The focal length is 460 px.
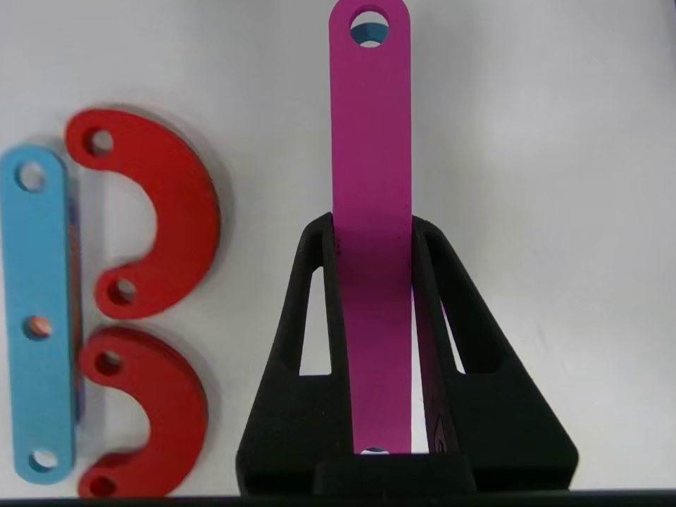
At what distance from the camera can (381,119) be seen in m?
0.109

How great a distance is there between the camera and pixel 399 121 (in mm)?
109

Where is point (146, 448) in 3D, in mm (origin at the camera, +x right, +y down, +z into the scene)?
(-71, 72, 168)

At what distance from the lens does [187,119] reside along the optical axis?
0.506 ft

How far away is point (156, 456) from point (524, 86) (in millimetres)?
189

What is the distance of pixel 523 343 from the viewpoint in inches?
6.93

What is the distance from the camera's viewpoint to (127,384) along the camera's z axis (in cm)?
16.2

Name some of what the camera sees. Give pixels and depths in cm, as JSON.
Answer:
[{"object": "blue strip", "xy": [38, 313], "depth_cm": 15.3}, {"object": "pink strip", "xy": [371, 141], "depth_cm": 11.0}]

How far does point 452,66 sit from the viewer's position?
0.156 metres

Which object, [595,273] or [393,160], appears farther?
[595,273]

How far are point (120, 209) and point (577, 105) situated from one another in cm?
16.6

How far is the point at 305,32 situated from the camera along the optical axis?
151 mm

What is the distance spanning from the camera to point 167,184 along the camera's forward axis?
15.0 cm

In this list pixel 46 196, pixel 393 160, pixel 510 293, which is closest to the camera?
pixel 393 160

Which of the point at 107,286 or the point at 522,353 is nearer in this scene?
the point at 107,286

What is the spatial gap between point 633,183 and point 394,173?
111 mm

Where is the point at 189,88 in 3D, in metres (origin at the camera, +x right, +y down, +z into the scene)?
(-0.050, -0.056, 0.152)

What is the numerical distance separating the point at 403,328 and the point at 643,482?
0.155m
